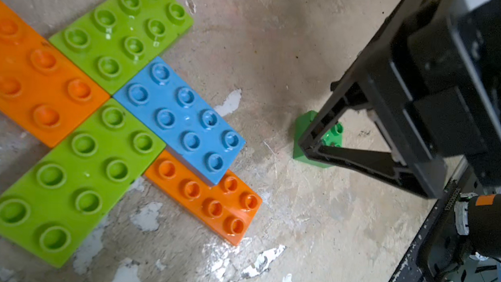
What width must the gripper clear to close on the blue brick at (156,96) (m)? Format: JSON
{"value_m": 0.030}

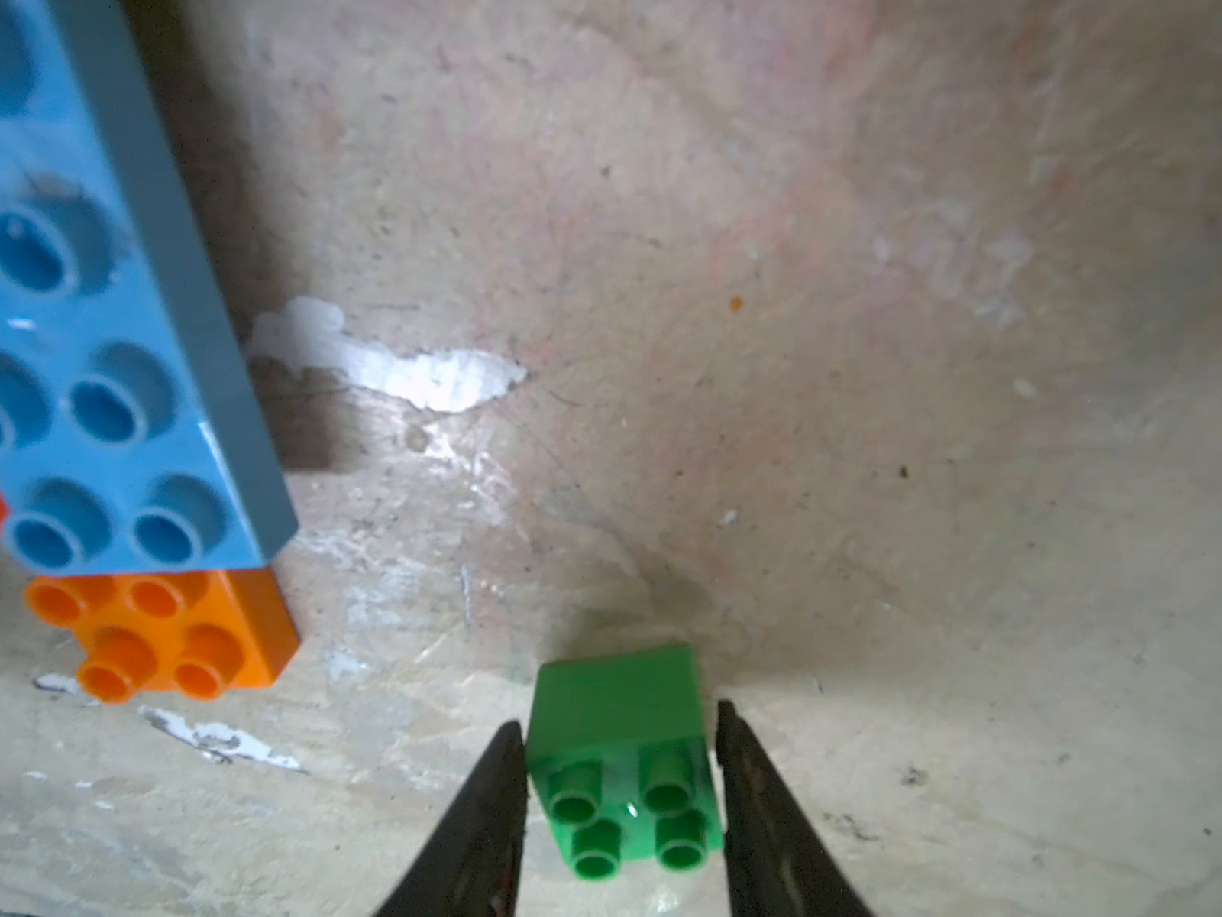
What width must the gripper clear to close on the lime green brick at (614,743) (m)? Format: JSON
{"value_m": 0.031}

